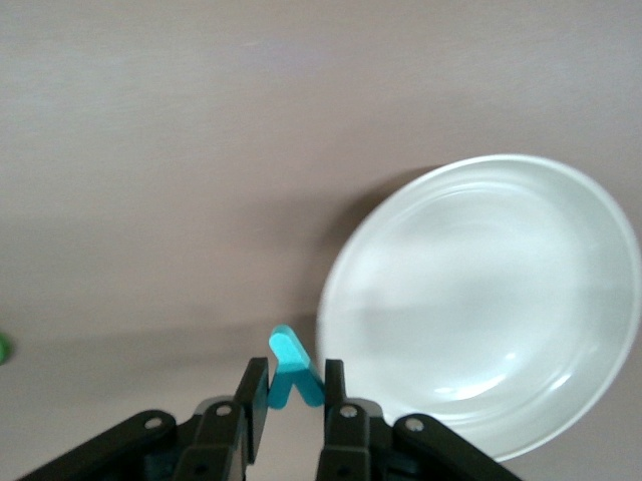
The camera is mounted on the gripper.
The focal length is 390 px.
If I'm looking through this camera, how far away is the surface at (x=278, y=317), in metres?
Close to 0.239m.
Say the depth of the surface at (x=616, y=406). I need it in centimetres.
Roughly 28.5cm from the viewpoint.
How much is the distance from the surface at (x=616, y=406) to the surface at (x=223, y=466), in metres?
roughly 0.318m
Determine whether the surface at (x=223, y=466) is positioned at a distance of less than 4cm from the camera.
No.
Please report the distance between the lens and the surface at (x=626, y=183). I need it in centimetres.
Looks like 24.6cm.
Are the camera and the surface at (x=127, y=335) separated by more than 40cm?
No.
